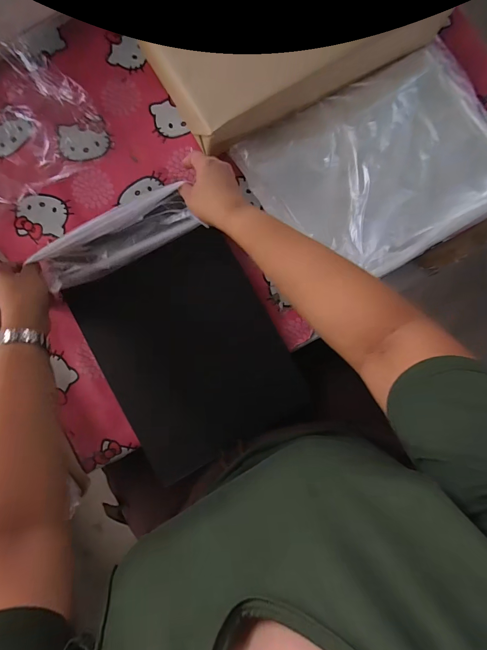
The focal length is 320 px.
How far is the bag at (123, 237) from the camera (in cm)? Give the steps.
Edge pixels: (26, 264), (182, 183)
Real size ≈ 24.4 cm
Size in pixels = √((182 − 26)² + (264 − 183)²) = 176 px
Depth = focal length × real size ÷ size in pixels = 320 × 24.4 ÷ 176 = 44.4 cm
